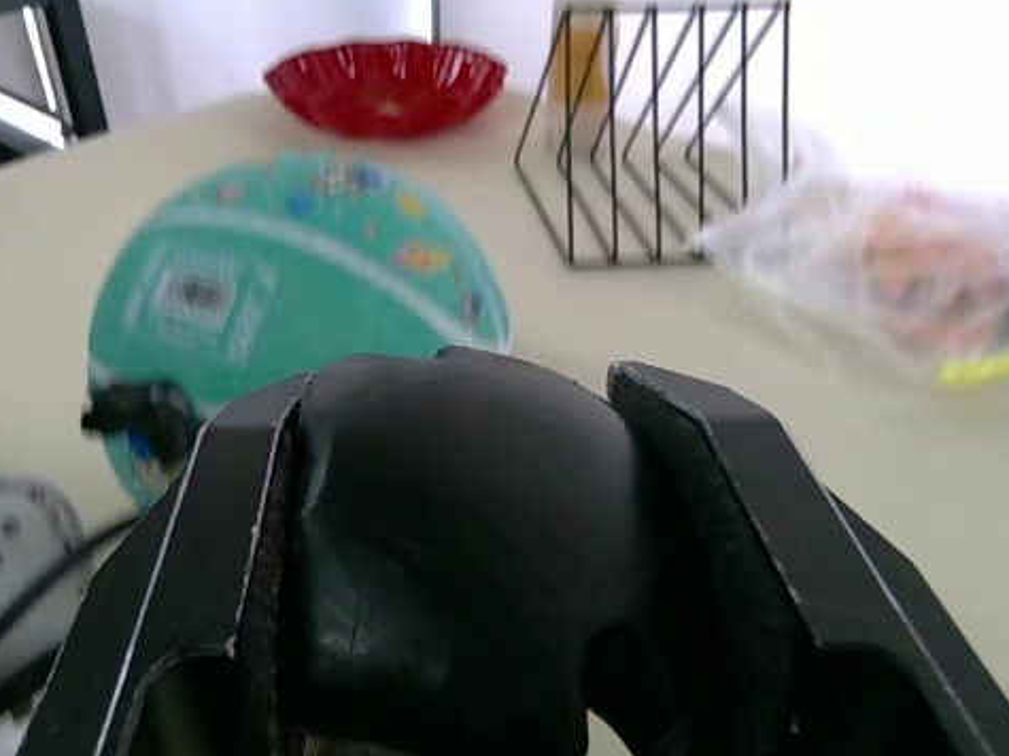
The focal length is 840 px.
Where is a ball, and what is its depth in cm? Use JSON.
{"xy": [281, 266], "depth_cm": 27.7}
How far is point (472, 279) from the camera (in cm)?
31.3
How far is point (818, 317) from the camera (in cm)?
49.3
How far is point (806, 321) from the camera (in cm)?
49.6
